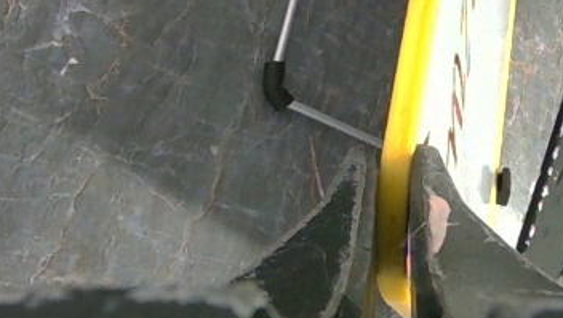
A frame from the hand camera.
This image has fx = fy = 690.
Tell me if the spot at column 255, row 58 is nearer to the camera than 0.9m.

Yep

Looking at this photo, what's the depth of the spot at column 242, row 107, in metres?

0.351m

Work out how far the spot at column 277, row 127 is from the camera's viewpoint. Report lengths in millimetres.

360mm

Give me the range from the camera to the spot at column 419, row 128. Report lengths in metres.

0.140m

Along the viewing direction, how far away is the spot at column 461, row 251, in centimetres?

8.9cm

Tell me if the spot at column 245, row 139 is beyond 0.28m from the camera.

Yep

